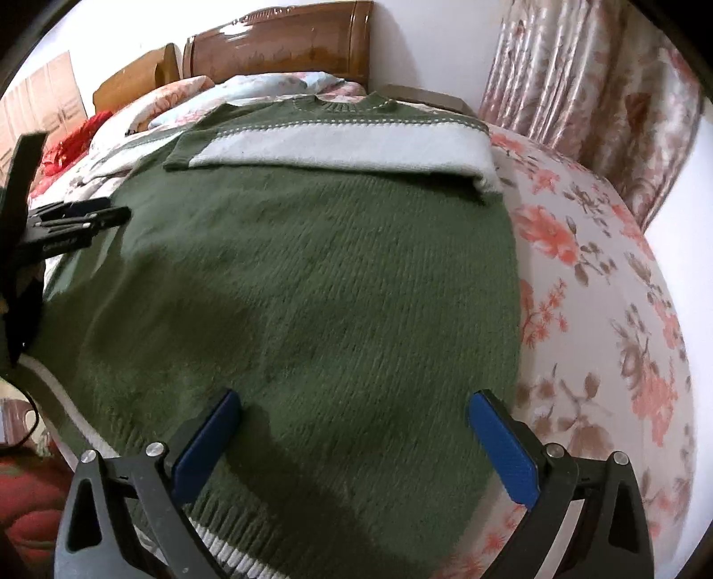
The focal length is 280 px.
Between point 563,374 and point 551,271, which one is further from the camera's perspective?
point 551,271

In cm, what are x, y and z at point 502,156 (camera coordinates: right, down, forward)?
(19.6, -20.5, 28.1)

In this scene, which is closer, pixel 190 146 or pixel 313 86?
pixel 190 146

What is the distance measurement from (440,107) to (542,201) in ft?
4.00

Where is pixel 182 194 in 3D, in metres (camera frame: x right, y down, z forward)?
(-0.161, -0.109, 0.204)

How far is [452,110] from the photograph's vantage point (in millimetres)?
1019

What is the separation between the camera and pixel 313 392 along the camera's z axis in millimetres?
118

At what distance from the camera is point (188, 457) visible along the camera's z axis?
6.5 cm

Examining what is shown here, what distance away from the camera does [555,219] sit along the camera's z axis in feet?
0.70

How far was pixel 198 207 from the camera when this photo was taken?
0.623ft

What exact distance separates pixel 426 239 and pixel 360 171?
9.0cm

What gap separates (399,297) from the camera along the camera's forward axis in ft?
0.48

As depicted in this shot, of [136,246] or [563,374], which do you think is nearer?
[563,374]

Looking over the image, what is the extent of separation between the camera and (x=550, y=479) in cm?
5.1

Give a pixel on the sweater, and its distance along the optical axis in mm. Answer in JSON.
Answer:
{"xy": [312, 276], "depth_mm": 150}

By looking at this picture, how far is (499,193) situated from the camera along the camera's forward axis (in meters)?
0.20

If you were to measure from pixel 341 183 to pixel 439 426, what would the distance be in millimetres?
182

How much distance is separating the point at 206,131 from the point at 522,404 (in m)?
0.43

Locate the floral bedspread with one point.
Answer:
(602, 312)
